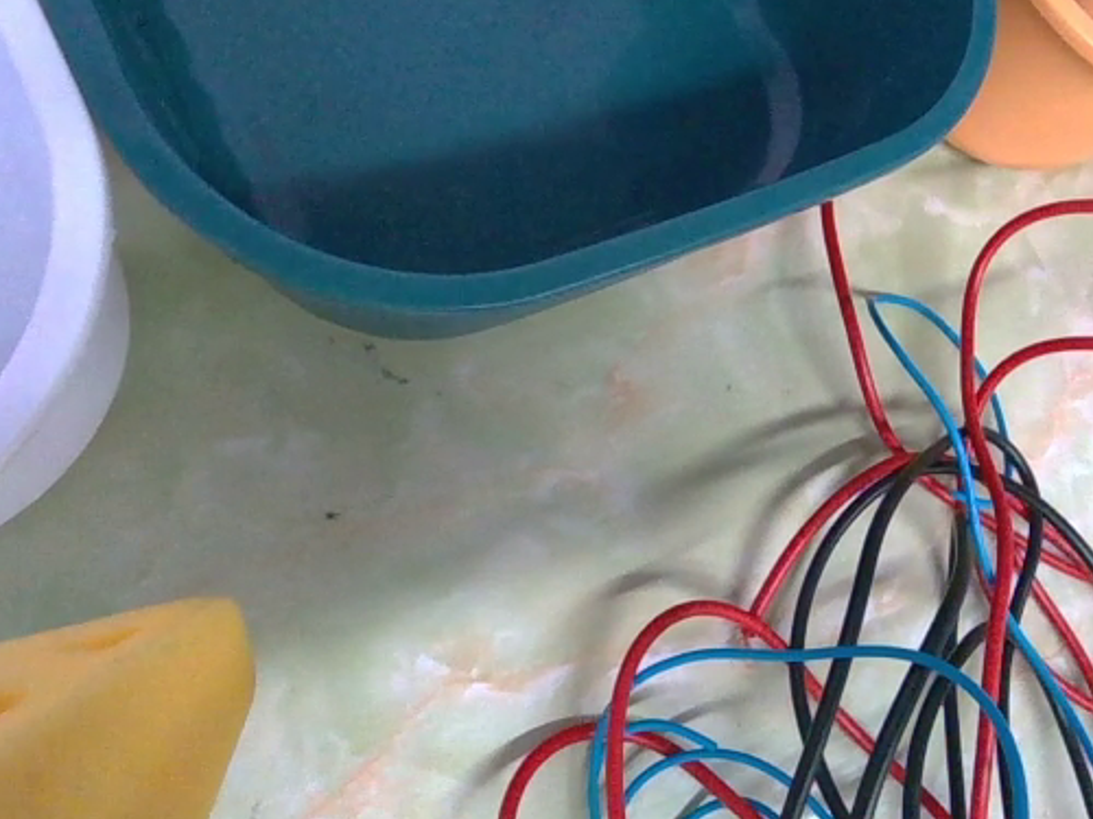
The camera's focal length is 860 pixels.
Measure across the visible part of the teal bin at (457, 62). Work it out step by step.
Physical size ≈ 15.0 cm
Edges: (75, 68), (982, 68)
Size in pixels = 982 - 75 = 907 px
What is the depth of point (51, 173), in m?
0.109
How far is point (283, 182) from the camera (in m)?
0.179
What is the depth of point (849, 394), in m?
0.214
